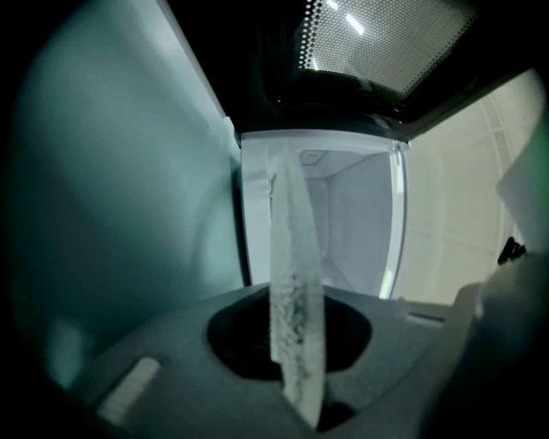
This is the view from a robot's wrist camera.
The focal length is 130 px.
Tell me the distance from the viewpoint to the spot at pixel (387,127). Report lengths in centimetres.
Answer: 11.7 centimetres
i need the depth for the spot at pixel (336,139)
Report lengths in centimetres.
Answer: 15.0 centimetres
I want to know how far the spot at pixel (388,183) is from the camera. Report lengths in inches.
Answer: 6.2 inches
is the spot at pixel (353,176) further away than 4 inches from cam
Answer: yes
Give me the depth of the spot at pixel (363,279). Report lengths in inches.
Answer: 7.9 inches
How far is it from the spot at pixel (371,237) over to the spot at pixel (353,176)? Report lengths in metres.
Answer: 0.123 metres
